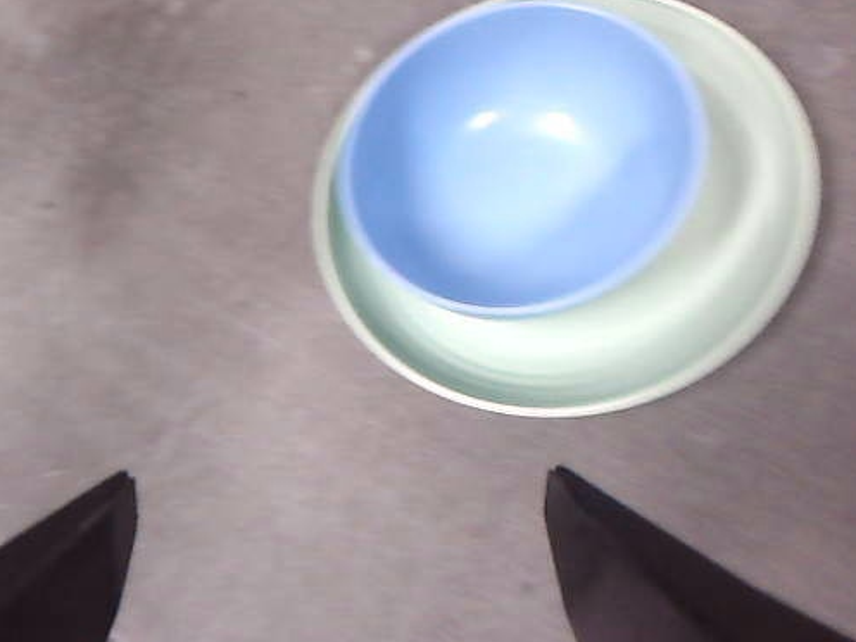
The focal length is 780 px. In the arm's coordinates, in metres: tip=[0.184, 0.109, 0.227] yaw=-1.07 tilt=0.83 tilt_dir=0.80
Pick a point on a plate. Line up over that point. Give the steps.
Plate: at (615, 352)
Where the gripper would land: (498, 587)
Offset right in the image ≈ 0.056 m
Offset up in the image ≈ 0.089 m
Image right, in the arm's axes = (cos(yaw), sin(yaw)) = (cos(-1.07), sin(-1.07)) = (0.480, -0.877)
Image up, in the arm's axes = (-sin(yaw), cos(yaw)) = (0.877, 0.480)
Move = offset right · image right + offset up · image up = 0.056 · (0.480, -0.877) + 0.089 · (0.877, 0.480) = (0.105, -0.006) m
New position = tip + move = (0.184, 0.109) + (0.105, -0.006) = (0.289, 0.103) m
Length of the move = √(0.105² + (-0.006)²) = 0.105 m
Lined up before the move (within 0.02 m)? 0.105 ≥ 0.02, so no
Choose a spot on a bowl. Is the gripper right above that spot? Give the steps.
Bowl: at (523, 147)
Where the gripper would land: (498, 587)
Offset right in the image ≈ 0.027 m
Offset up in the image ≈ 0.196 m
Image right, in the arm's axes = (cos(yaw), sin(yaw)) = (cos(-1.07), sin(-1.07)) = (0.480, -0.877)
Image up, in the arm's axes = (-sin(yaw), cos(yaw)) = (0.877, 0.480)
Move = offset right · image right + offset up · image up = 0.027 · (0.480, -0.877) + 0.196 · (0.877, 0.480) = (0.185, 0.070) m
New position = tip + move = (0.184, 0.109) + (0.185, 0.070) = (0.369, 0.179) m
Length of the move = √(0.185² + 0.070²) = 0.198 m
Lined up (within 0.02 m)? 0.198 ≥ 0.02, so no
